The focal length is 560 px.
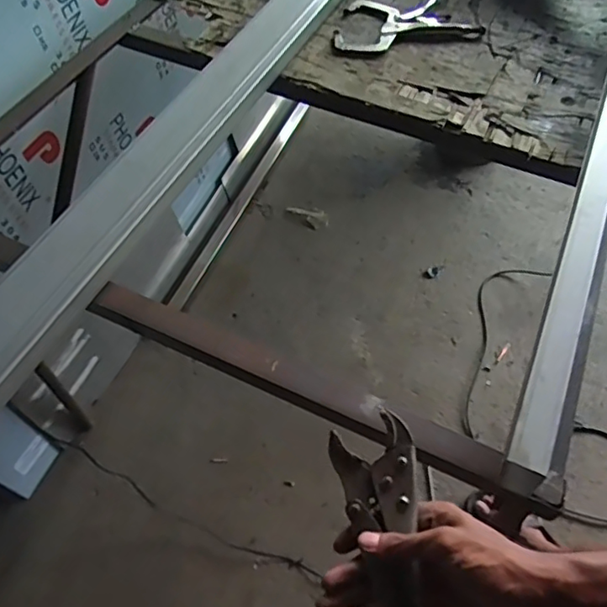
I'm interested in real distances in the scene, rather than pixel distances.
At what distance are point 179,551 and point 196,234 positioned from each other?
0.874 meters

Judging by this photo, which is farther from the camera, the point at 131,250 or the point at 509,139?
the point at 131,250

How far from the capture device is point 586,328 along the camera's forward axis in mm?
694

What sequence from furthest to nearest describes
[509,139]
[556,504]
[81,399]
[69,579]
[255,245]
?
[255,245]
[81,399]
[69,579]
[509,139]
[556,504]

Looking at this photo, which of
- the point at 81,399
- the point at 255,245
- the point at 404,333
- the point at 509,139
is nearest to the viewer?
the point at 509,139

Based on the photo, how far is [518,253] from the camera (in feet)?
5.785

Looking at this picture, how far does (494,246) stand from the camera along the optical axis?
1777 mm

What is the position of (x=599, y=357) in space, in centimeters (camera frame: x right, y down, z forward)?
(82.9, 15.2, 154.4)

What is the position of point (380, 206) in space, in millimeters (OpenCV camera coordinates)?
(257, -323, 1856)

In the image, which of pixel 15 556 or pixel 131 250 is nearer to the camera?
pixel 15 556

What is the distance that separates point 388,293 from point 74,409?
2.975ft

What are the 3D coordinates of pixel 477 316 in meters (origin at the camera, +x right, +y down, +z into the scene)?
(0.510, 0.038, 1.632)

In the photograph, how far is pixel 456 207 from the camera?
1852mm

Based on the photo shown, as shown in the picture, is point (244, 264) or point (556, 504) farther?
point (244, 264)

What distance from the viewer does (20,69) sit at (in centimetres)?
104.3

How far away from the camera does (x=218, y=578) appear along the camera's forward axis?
4.160 ft

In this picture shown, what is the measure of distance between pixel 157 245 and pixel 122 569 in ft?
2.860

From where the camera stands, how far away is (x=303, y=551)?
1.315m

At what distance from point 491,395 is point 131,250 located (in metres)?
1.114

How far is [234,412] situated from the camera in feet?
4.802

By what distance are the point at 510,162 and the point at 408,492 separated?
65.9cm

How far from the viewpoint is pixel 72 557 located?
132.1cm

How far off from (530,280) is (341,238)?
23.26 inches
